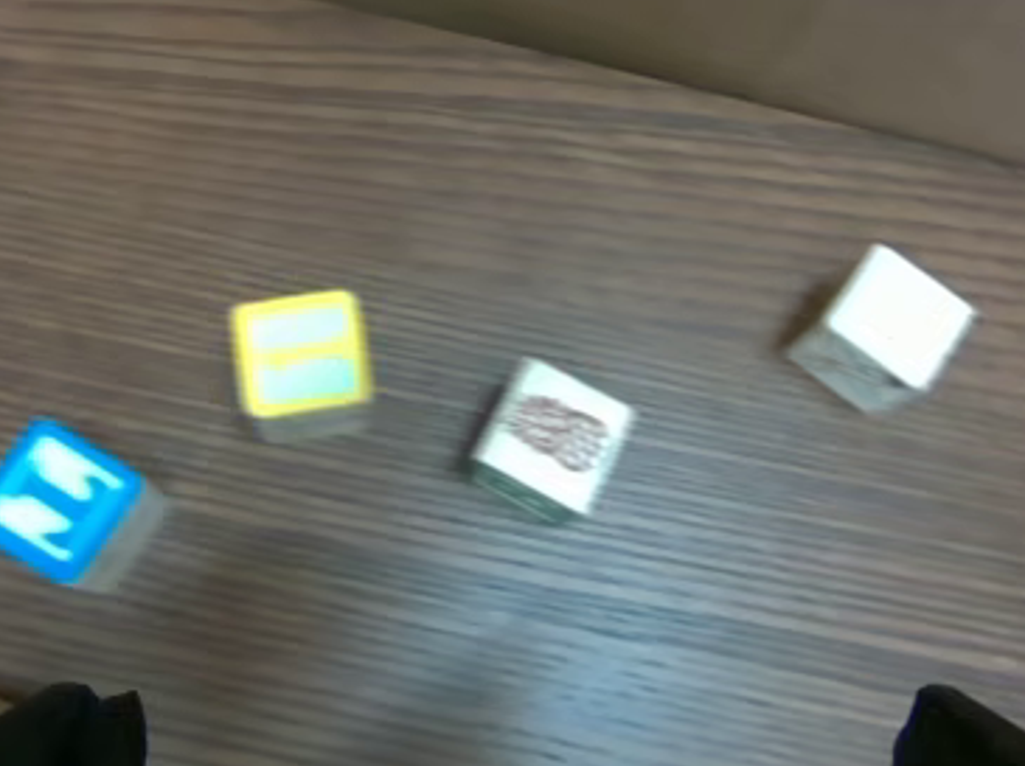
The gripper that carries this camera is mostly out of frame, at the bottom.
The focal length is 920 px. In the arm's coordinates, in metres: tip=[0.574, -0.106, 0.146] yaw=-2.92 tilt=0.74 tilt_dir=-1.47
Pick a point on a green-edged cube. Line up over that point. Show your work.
Green-edged cube: at (554, 433)
Where the gripper would land: (411, 703)
Offset right in the picture: about 0.032 m
Offset up in the picture: about 0.066 m
Picture right, in the arm's axes = (cos(yaw), sin(yaw)) = (cos(-2.92), sin(-2.92)) = (-0.976, -0.220)
Picture up, in the arm's axes = (-sin(yaw), cos(yaw)) = (0.220, -0.976)
Move = offset right * picture right + offset up * picture up = 0.032 * (-0.976, -0.220) + 0.066 * (0.220, -0.976) = (-0.017, -0.071) m
New position = tip + move = (0.574, -0.106) + (-0.017, -0.071) = (0.557, -0.177) m
Distance to move = sqrt((-0.017)^2 + (-0.071)^2) = 0.073 m
Lined up before the move (within 0.02 m)? 0.073 >= 0.02, so no
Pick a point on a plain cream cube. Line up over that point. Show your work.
Plain cream cube: at (891, 329)
Where the gripper would land: (411, 703)
Offset right in the picture: about 0.124 m
Offset up in the picture: about 0.097 m
Picture right, in the arm's axes = (cos(yaw), sin(yaw)) = (cos(-2.92), sin(-2.92)) = (-0.976, -0.220)
Picture up, in the arm's axes = (-sin(yaw), cos(yaw)) = (0.220, -0.976)
Move = offset right * picture right + offset up * picture up = 0.124 * (-0.976, -0.220) + 0.097 * (0.220, -0.976) = (-0.100, -0.122) m
New position = tip + move = (0.574, -0.106) + (-0.100, -0.122) = (0.474, -0.228) m
Distance to move = sqrt((-0.100)^2 + (-0.122)^2) = 0.158 m
Lined up before the move (within 0.02 m)? 0.158 >= 0.02, so no
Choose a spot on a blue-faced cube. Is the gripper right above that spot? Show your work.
Blue-faced cube: at (68, 512)
Where the gripper would land: (411, 703)
Offset right in the picture: about -0.083 m
Offset up in the picture: about 0.042 m
Picture right, in the arm's axes = (cos(yaw), sin(yaw)) = (cos(-2.92), sin(-2.92)) = (-0.976, -0.220)
Picture up, in the arm's axes = (-sin(yaw), cos(yaw)) = (0.220, -0.976)
Move = offset right * picture right + offset up * picture up = -0.083 * (-0.976, -0.220) + 0.042 * (0.220, -0.976) = (0.090, -0.023) m
New position = tip + move = (0.574, -0.106) + (0.090, -0.023) = (0.664, -0.129) m
Distance to move = sqrt(0.090^2 + (-0.023)^2) = 0.093 m
Lined up (within 0.02 m)? 0.093 >= 0.02, so no
